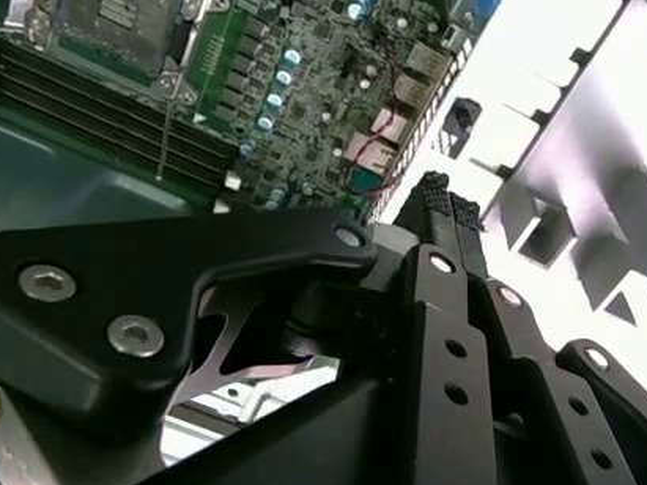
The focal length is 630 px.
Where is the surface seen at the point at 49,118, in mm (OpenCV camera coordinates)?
(-156, -71, 377)

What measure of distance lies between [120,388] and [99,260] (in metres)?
0.021

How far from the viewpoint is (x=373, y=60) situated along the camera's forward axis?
13.11 inches

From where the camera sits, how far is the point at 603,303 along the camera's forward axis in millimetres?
363

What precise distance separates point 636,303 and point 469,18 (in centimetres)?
27.8

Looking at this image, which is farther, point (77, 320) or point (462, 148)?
point (462, 148)

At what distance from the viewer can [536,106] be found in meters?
0.355

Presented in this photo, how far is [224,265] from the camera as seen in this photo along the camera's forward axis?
0.093 meters

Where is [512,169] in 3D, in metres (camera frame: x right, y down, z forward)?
(0.116, -0.045, 0.377)

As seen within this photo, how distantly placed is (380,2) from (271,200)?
13.0cm

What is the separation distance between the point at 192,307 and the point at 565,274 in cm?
36.8

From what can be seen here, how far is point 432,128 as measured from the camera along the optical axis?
197 millimetres

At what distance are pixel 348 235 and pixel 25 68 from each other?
12.31 inches

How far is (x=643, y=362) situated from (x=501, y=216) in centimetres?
17.0

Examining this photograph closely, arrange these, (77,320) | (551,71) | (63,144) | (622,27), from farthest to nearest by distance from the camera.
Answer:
(63,144) > (551,71) > (622,27) > (77,320)

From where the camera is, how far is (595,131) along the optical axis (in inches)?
13.87

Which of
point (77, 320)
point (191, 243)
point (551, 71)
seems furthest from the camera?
point (551, 71)

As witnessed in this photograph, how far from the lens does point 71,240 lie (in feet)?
0.283

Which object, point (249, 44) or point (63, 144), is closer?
point (249, 44)

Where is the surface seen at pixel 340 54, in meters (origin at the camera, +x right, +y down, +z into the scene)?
(0.010, -0.100, 0.337)

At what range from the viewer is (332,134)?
361 mm

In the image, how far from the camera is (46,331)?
7.2cm

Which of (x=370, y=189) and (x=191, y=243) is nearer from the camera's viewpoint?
(x=191, y=243)
